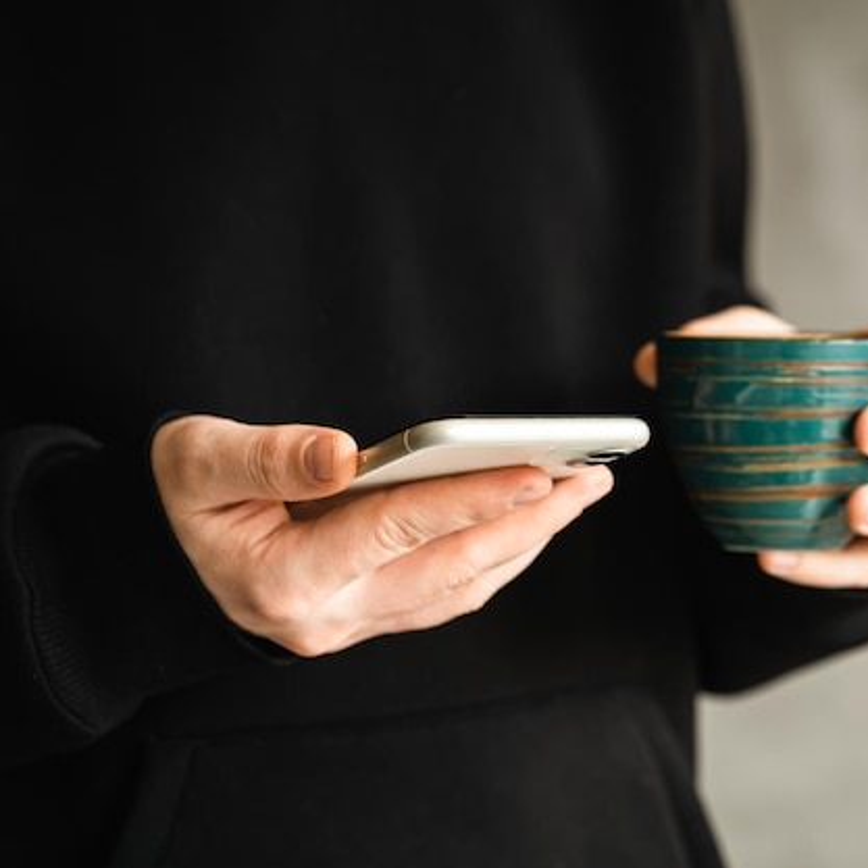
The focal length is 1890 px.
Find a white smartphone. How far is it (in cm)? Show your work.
Pixel: (498, 446)
Opposite edges: (359, 461), (650, 431)
Apparent size = sqrt((650 - 359)^2 + (461 - 431)^2) = 293 px
Physical size: about 9.7 cm
Depth = focal length * physical size / apparent size = 1890 * 9.7 / 293 = 62.6 cm
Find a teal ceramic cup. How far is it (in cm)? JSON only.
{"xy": [785, 429], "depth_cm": 75.7}
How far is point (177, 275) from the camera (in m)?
0.837
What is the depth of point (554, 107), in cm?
93.9
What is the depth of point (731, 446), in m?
0.768
